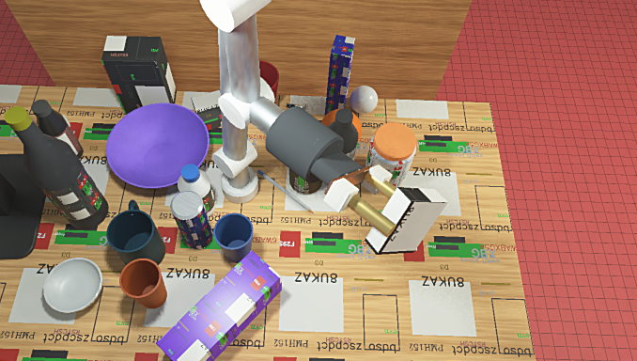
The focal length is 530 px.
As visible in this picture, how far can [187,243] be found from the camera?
944 millimetres

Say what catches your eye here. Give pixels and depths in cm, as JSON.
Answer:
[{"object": "can", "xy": [192, 219], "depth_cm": 85.5}, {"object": "cup", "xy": [144, 282], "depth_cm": 90.5}, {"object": "bottle", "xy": [197, 185], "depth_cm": 91.0}, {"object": "bowl", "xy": [72, 285], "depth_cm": 91.5}]

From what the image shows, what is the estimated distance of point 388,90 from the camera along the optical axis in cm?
166.3

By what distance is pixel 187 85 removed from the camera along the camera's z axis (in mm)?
1651

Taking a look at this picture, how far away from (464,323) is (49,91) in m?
0.96

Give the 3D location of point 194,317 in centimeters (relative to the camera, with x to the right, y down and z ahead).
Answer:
(-19.5, 21.6, 83.1)

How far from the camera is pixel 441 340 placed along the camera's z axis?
903 mm

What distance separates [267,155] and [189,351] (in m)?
0.42

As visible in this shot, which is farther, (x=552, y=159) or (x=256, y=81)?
(x=552, y=159)

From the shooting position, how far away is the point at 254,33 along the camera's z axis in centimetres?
61.5

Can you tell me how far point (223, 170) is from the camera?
3.056 ft

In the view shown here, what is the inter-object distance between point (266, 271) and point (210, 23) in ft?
2.70

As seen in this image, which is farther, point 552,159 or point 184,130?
point 552,159

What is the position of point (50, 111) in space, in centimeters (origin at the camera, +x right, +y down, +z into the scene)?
(-47.3, -12.2, 92.8)

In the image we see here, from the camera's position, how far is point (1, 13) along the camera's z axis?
87.84 inches

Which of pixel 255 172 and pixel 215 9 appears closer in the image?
pixel 215 9

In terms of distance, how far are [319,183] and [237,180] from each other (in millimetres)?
159

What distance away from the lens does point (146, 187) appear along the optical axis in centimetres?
95.2
